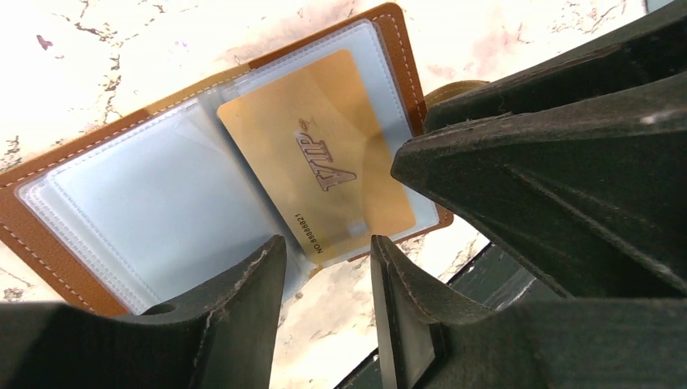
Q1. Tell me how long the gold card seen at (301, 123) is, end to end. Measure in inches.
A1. 3.2

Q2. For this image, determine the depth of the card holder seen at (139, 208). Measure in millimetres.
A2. 121

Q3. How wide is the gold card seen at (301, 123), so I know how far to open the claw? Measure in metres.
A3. 0.052

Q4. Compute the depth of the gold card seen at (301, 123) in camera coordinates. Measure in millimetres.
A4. 133

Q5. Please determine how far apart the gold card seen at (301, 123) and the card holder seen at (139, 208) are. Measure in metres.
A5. 0.065

